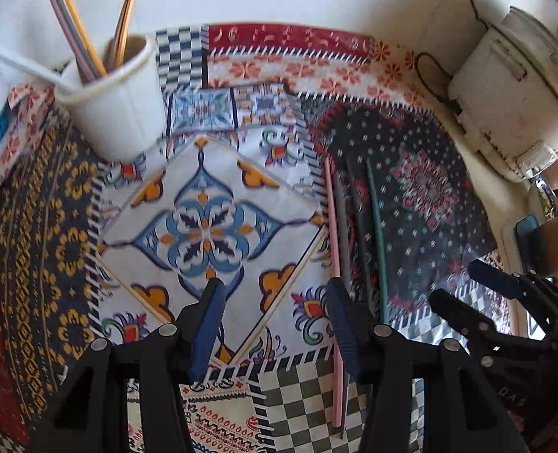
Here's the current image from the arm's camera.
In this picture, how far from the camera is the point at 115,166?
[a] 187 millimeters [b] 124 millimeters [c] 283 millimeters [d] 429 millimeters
[a] 187 millimeters
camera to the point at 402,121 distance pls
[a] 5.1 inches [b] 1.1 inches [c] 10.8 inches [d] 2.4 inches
[c] 10.8 inches
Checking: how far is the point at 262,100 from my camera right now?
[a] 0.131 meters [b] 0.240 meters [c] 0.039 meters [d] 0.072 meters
[b] 0.240 meters
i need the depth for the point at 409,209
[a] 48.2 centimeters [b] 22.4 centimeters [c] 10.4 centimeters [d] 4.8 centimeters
[b] 22.4 centimeters
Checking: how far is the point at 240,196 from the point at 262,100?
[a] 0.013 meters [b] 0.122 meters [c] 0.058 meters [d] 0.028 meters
[b] 0.122 meters
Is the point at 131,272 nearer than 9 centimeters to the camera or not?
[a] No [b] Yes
[a] No
